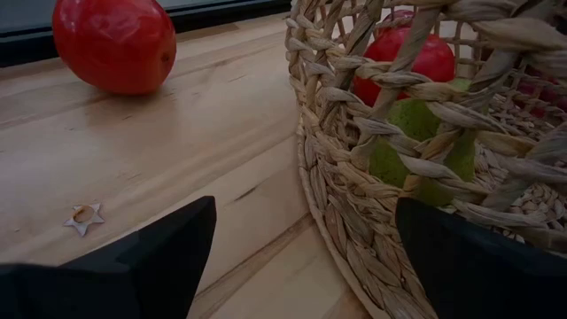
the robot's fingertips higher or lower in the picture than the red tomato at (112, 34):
lower
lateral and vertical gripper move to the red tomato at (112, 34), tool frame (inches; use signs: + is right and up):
(-5.2, 2.8)
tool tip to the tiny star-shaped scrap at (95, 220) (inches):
5.8
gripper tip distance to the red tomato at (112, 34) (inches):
7.6
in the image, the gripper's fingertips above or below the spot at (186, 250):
above
